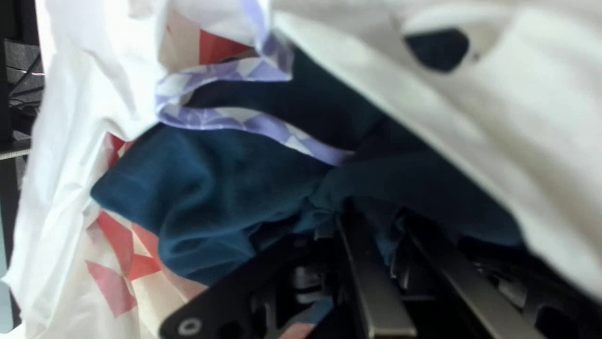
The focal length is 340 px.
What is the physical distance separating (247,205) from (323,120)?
0.048 metres

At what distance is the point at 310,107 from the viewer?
14.4cm

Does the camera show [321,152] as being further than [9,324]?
No

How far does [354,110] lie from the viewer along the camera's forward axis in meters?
0.140

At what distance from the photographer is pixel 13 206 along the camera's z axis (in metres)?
0.283

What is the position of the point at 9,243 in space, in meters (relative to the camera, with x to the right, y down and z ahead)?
(-0.244, 0.060, 0.288)

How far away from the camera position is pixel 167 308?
226 mm

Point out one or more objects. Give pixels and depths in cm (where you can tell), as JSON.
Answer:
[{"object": "blue shirt", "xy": [234, 183]}, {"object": "purple checked strip", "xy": [282, 130], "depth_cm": 13.9}]

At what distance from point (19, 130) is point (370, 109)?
30.7cm

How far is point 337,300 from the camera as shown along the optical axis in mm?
113

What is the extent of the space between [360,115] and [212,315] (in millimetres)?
93

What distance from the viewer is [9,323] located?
309 mm

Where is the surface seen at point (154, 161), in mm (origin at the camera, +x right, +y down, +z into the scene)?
(-68, -5, 159)

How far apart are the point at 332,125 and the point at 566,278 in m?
0.093

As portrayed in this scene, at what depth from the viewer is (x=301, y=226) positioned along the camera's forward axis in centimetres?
14.6

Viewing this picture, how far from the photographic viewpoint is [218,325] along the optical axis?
79 mm

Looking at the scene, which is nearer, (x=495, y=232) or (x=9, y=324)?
(x=495, y=232)

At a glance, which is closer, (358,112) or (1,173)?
(358,112)
